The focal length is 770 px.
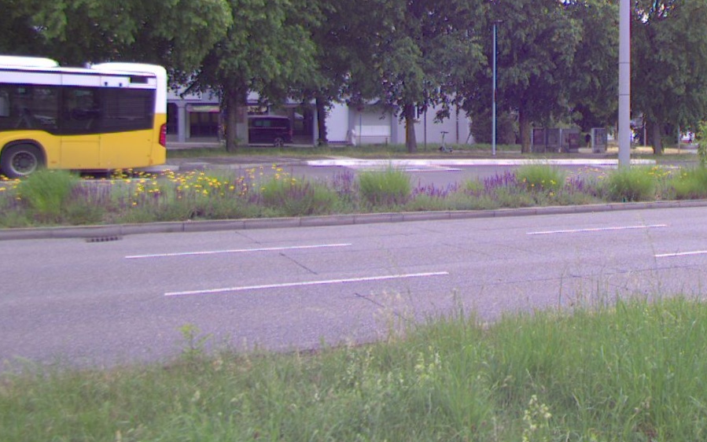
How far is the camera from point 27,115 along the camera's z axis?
21796 mm

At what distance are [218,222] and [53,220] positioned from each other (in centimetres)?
249

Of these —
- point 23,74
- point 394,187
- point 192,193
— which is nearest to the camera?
point 192,193

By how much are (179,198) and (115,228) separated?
1.24m

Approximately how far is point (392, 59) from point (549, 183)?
57.1 feet

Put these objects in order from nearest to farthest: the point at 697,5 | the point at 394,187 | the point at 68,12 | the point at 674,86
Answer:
the point at 394,187
the point at 68,12
the point at 697,5
the point at 674,86

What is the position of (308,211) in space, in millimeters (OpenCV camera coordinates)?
(-778, -167, 14624)

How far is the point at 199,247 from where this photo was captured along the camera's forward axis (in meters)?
11.0

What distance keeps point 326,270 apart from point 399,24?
27442 millimetres

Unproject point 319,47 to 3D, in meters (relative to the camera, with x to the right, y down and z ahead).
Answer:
(-1.46, -7.32, 34.33)

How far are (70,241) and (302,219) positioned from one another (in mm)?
4013

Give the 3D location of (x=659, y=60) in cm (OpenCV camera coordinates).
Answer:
(1555, -776, 3717)

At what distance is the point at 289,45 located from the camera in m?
30.9

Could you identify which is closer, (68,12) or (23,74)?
(23,74)

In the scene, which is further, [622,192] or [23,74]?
[23,74]

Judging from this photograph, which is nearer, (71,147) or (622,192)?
(622,192)

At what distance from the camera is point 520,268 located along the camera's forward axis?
28.0 feet

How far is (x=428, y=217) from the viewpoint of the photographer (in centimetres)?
1474

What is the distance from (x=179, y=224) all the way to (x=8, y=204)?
2.54 m

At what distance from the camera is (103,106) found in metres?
22.2

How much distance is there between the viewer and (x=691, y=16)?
36472 mm

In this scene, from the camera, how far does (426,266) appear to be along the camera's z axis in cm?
884

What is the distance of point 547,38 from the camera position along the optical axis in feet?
118
